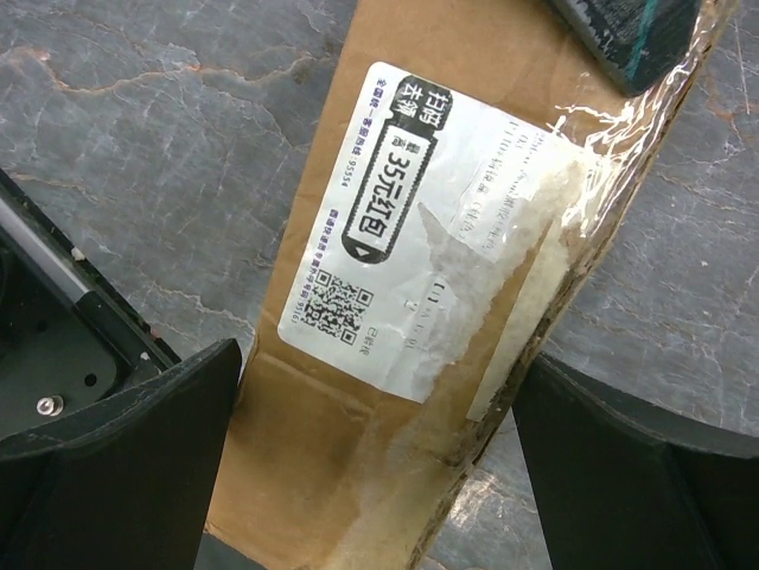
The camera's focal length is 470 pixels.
The lateral move that lines the hand up with the white shipping label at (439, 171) is 1.7 cm right.
By my estimate, the white shipping label is 11.4 cm from the camera.
